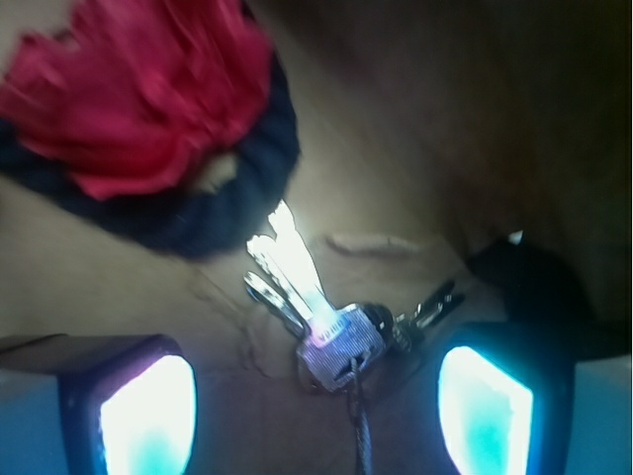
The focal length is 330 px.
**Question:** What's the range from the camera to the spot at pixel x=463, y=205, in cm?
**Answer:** Around 11.0 centimetres

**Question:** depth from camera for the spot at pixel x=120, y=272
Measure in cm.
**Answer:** Around 9.4 centimetres

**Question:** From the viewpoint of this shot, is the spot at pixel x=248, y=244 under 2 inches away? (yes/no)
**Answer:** No

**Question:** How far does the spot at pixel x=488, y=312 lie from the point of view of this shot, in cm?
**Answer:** Around 11.0 centimetres

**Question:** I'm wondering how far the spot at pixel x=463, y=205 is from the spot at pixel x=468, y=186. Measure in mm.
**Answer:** Around 7 millimetres

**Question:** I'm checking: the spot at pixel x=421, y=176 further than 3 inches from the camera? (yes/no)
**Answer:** Yes

